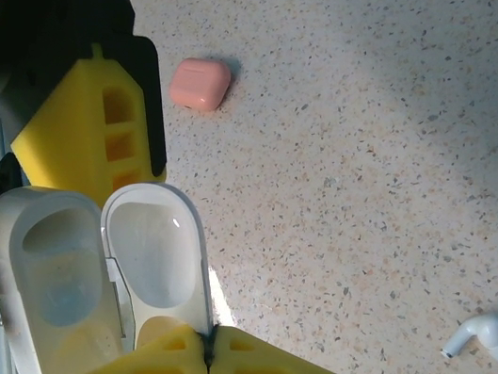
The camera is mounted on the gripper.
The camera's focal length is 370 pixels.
Prompt: If I exchange the positions of the white earbud at (x=487, y=326) and the lid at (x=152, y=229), which way does the white earbud at (x=487, y=326) travel in this photo, left or right?
Response: Left.

Prompt: Should the camera swing right or left to carry the lid away from the centre of the view?
Response: Right.

Prompt: Was the camera aimed too far left to have the white earbud at (x=487, y=326) centred?
Response: Yes.

Prompt: If you crop this photo a little at a time from the top edge, which of the white earbud at (x=487, y=326) or the lid gets cut off first?
Response: The lid.

Prompt: In a Cartesian frame with y pointing up over the image, would subtracting the y of the white earbud at (x=487, y=326) from the y of the lid give a negative or positive number?
Response: Positive.

Prompt: If the white earbud at (x=487, y=326) were perfectly sharp in this shot, would any blur on the lid come from it being behind the focus or in front of the focus?
Response: In front of the focus.

